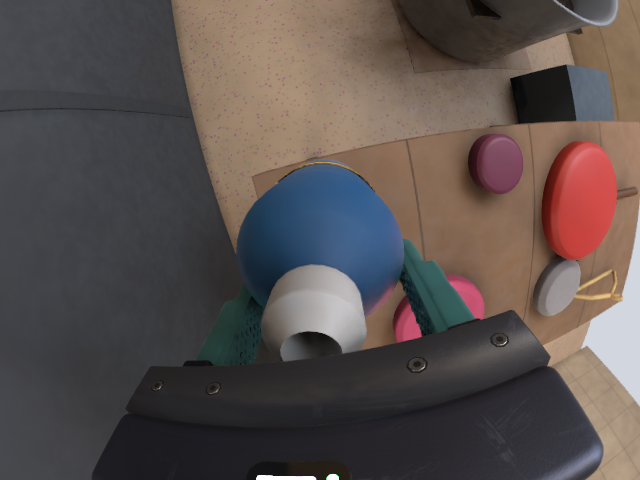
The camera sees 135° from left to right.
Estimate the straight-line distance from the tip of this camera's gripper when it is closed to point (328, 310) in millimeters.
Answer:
86

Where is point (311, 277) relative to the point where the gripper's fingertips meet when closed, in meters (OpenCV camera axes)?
(-0.008, -0.007, -0.078)

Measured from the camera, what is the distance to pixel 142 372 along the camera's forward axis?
54.0 centimetres

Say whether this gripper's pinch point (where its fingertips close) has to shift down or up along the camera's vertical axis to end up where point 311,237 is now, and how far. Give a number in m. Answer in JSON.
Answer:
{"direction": "up", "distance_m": 0.018}

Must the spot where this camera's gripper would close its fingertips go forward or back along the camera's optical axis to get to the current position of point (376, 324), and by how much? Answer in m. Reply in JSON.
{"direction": "forward", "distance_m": 0.349}

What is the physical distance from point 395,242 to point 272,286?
5.3 centimetres

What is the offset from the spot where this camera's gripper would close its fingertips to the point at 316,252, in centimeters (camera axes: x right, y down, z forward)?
(-0.7, -1.3, -6.4)

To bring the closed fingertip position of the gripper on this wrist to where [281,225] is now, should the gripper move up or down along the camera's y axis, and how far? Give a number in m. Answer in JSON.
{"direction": "up", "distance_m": 0.023}

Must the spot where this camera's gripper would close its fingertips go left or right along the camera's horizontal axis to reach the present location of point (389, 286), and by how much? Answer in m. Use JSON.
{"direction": "right", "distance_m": 0.024}

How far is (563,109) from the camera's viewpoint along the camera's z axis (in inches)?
27.42

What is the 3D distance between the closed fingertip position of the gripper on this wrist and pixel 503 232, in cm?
43.7

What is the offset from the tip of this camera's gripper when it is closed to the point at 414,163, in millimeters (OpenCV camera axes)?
(142, -137, 245)

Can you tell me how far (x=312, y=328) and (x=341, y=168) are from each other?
0.113 meters

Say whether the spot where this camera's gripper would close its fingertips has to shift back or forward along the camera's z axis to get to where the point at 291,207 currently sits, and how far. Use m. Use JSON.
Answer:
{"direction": "back", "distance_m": 0.052}

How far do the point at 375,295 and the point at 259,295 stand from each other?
0.153 feet

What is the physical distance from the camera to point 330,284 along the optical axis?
71mm

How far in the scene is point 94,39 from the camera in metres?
0.452

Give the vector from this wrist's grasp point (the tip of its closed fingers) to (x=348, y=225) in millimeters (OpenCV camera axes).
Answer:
(4, -22, -56)

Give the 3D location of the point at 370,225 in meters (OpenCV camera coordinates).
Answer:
(0.019, -0.005, 0.100)

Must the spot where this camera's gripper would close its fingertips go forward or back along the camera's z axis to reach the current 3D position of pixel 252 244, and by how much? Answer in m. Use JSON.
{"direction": "back", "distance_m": 0.047}
